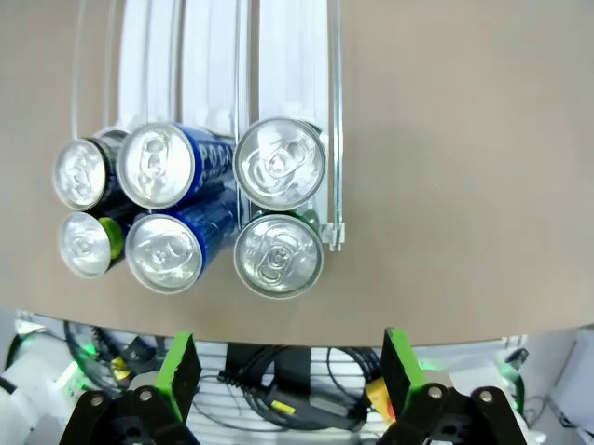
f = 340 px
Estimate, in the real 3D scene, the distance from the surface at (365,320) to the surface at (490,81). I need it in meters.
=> 0.29
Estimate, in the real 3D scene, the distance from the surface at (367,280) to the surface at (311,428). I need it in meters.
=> 0.39
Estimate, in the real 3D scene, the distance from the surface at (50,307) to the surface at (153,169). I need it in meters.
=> 0.36
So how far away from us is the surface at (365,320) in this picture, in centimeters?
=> 35
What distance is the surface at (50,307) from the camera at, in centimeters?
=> 37
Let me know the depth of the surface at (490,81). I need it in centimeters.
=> 29
